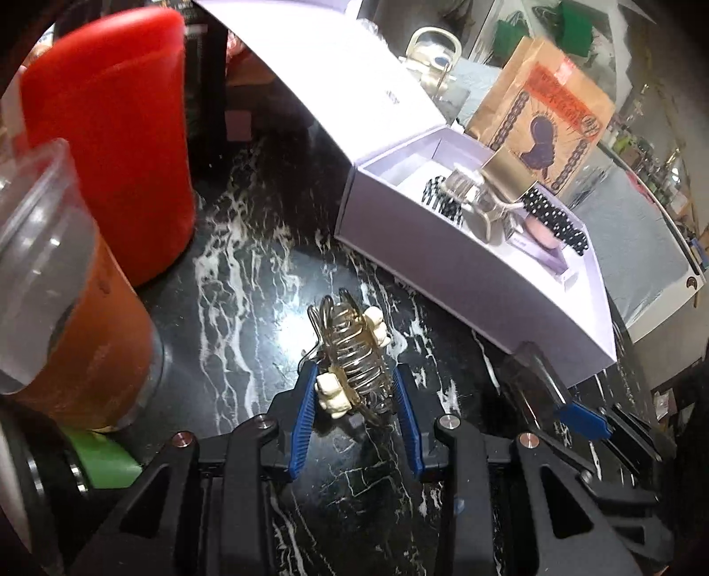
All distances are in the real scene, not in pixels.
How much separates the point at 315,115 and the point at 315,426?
169mm

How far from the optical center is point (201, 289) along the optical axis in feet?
0.47

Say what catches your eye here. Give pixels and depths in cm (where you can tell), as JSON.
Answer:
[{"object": "red canister", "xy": [106, 133]}, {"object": "black marble table", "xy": [248, 275], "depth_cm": 15.7}, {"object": "orange label", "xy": [100, 347]}]

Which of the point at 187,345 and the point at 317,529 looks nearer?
the point at 317,529

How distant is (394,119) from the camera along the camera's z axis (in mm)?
185

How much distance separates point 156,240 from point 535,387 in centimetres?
22.1

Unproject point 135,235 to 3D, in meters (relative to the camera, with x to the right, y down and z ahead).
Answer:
(-0.114, -0.033, 0.105)

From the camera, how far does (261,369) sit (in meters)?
0.13

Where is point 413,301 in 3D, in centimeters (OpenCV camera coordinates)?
(4.0, 0.1, 17.7)

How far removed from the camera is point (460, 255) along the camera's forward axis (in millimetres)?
148

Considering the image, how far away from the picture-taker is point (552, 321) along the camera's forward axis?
136 mm

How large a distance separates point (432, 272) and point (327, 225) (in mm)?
85

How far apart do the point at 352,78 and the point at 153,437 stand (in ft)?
0.89

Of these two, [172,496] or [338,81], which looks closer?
[172,496]

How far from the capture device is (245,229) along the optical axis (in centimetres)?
17.7

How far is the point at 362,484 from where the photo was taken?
0.358ft

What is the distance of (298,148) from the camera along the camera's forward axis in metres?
0.26

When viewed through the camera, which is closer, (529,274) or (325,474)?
(325,474)
